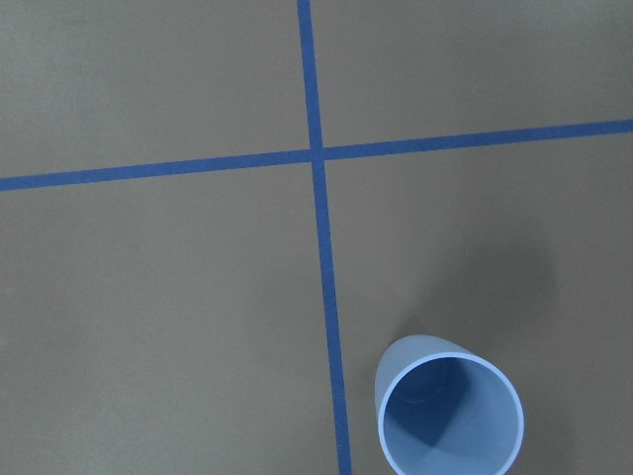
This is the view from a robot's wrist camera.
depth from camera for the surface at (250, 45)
Estimated at 0.362 m.
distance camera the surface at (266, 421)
Estimated at 0.365 m.
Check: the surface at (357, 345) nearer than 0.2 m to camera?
no
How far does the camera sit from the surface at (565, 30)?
About 0.357 m from the camera.
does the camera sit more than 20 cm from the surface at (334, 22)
yes
